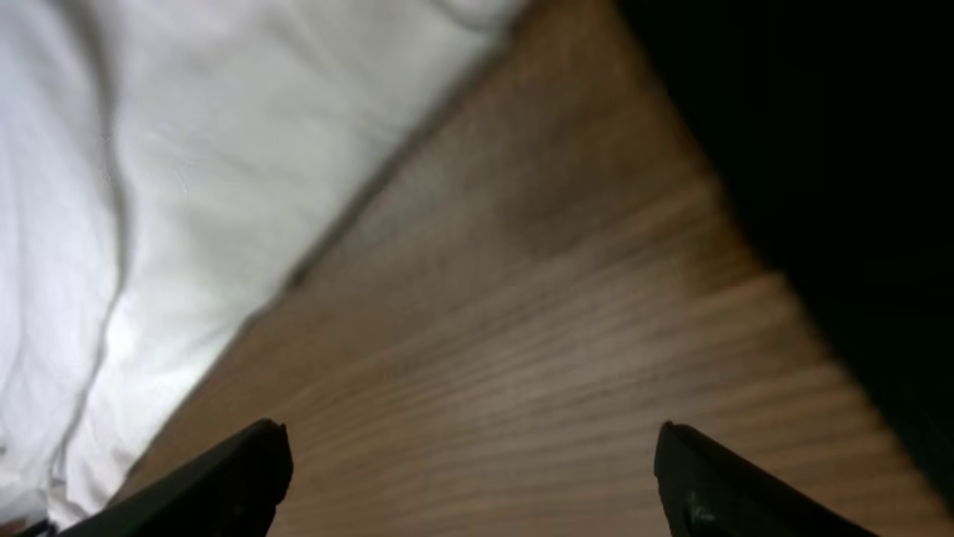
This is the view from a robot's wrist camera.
The side-to-side move that centers the gripper on the white cloth seen at <210, 117> is 0.072 m to the left.
The forward offset of the white cloth seen at <210, 117> from the gripper's fingertips along the gripper's axis is 0.064 m.
